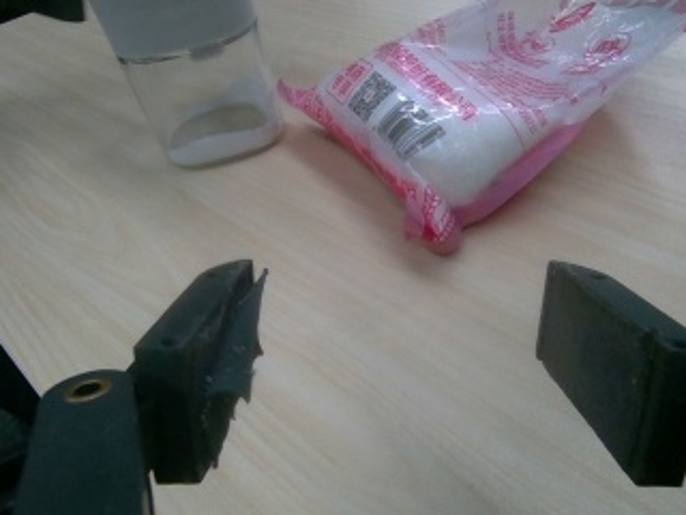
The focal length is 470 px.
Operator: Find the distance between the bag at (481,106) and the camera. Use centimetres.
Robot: 19.5
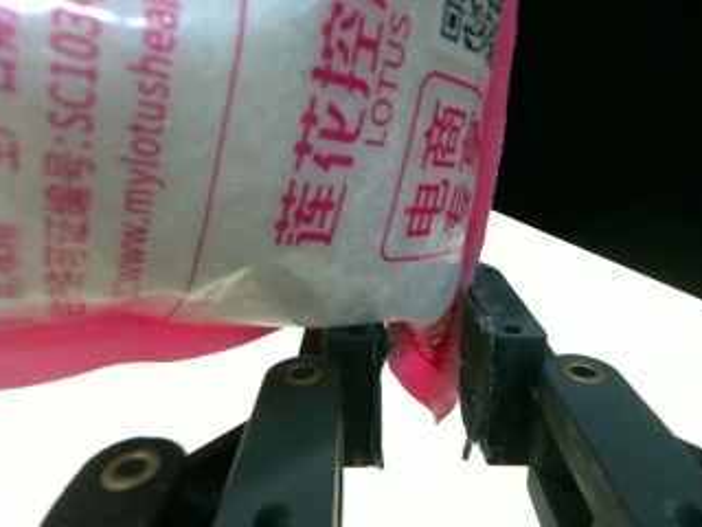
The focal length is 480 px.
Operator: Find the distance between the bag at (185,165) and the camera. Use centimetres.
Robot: 5.5
